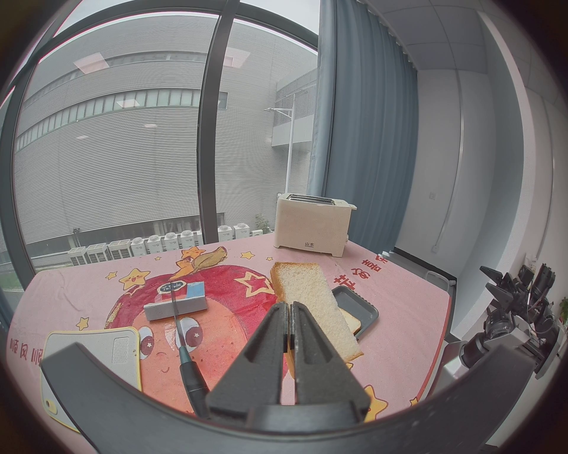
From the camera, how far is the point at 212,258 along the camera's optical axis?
0.418 m

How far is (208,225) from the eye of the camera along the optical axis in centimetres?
72.4

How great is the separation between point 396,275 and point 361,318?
237mm

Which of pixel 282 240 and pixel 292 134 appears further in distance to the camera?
pixel 292 134

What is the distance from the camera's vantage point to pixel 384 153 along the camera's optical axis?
3.618 ft

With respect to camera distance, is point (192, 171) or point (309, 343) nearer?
point (309, 343)

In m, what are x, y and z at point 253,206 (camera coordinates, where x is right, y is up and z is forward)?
(-0.166, 0.123, 0.861)

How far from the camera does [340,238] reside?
0.464 metres

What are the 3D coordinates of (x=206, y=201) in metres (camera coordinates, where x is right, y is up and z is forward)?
(-0.362, 0.125, 0.681)

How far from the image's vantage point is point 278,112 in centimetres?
72.7

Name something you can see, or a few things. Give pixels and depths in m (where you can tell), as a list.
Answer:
- small blue-grey block (193, 304): 0.249 m
- white cutting board (106, 350)
- knife (188, 361): 0.120 m
- slice (308, 292): 0.104 m

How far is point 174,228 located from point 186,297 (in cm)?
54.8

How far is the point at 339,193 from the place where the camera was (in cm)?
88.0

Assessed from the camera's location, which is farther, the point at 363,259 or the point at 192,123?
the point at 192,123

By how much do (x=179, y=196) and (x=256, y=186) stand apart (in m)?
0.392

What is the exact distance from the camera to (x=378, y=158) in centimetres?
108.6

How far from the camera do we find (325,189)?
89.2 centimetres

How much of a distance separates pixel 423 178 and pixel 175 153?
2.427 metres
